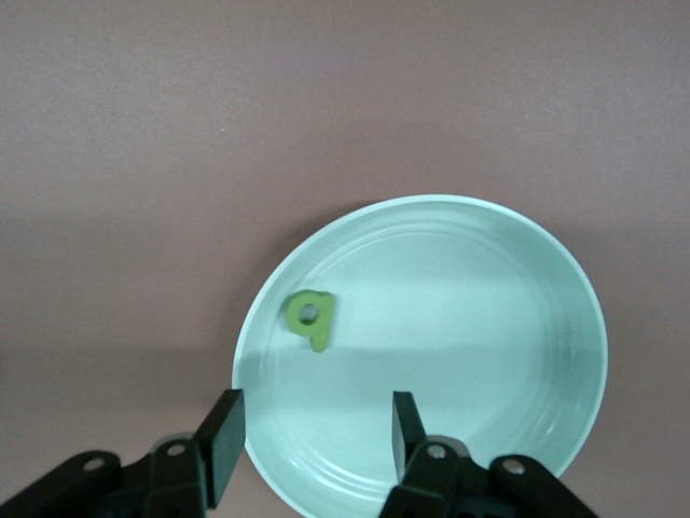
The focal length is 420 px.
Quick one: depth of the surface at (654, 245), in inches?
9.4 inches
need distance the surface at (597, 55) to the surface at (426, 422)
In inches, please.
8.7 inches
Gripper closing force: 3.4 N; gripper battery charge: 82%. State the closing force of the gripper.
The gripper's closing force is 3.4 N.
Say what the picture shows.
The picture shows a black gripper over a pale green plate that holds a small green letter-shaped piece.
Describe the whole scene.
A round, pale mint-green plate sits on a plain brownish-grey surface, with a small green letter-shaped piece resting on its left side. Two black gripper fingers reach in from the bottom edge of the photo. The rest of the surface is empty.
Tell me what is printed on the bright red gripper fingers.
The gripper fingers are black, with no visible print.
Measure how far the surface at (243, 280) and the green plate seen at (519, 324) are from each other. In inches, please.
6.2 inches
